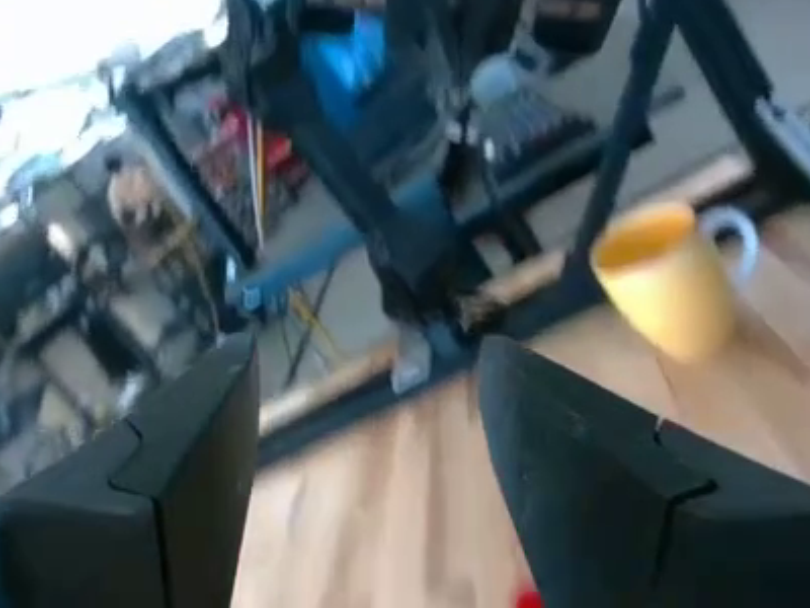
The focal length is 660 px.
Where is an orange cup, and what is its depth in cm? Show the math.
Pixel: (667, 274)
Endpoints: (648, 337), (689, 210)
Span in the image = sqrt((689 - 648)^2 + (337 - 210)^2) = 133 px
Physical span ≈ 10.7 cm
Distance from the camera = focal length * physical span / span in the image = 660 * 10.7 / 133 = 53.1 cm
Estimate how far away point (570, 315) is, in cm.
68.2
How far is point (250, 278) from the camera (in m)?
1.100
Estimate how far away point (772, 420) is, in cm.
43.2
